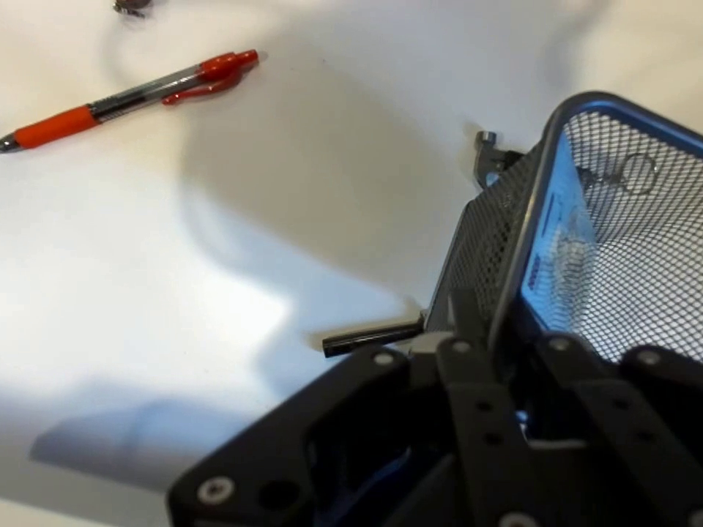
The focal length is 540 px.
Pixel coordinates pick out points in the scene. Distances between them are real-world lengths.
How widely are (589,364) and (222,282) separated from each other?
22.8cm

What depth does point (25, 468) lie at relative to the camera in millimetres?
307

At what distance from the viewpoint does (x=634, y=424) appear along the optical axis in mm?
89

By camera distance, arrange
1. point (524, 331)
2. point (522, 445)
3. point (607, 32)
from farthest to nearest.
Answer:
1. point (607, 32)
2. point (524, 331)
3. point (522, 445)

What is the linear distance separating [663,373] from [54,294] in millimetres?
294

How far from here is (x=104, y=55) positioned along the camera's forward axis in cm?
29.0

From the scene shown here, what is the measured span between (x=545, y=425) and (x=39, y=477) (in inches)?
11.67

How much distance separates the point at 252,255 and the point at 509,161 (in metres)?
0.157

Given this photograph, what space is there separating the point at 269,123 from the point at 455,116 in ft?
0.348

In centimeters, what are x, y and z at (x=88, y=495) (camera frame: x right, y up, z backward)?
(-14.8, -13.1, -31.2)

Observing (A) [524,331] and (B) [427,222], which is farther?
(B) [427,222]

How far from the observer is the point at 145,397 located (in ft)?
1.013

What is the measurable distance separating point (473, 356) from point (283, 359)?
0.675 ft

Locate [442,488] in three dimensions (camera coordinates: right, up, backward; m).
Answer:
(0.015, -0.036, -0.086)

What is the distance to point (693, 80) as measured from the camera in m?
0.320

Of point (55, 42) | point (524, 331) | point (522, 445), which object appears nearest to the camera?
point (522, 445)

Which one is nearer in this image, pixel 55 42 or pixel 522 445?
pixel 522 445

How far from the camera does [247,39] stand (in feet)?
0.969

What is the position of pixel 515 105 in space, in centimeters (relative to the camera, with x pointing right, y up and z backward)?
(9.7, 9.3, -31.2)

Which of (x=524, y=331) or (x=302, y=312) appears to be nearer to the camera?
(x=524, y=331)

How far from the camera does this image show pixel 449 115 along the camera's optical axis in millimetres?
309

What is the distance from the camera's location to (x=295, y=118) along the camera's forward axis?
30.1cm

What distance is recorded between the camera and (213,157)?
0.300 m
